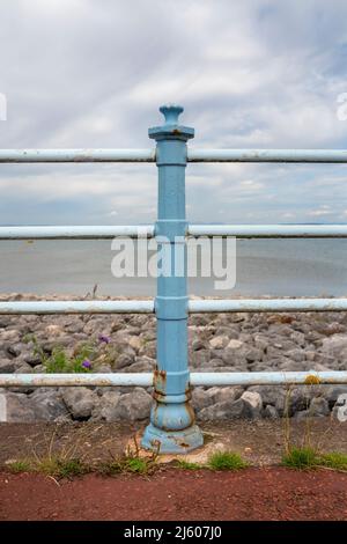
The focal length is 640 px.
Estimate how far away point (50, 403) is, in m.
3.176
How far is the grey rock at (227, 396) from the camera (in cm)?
320.5
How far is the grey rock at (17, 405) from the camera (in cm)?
312.5
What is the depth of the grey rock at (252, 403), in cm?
309.7
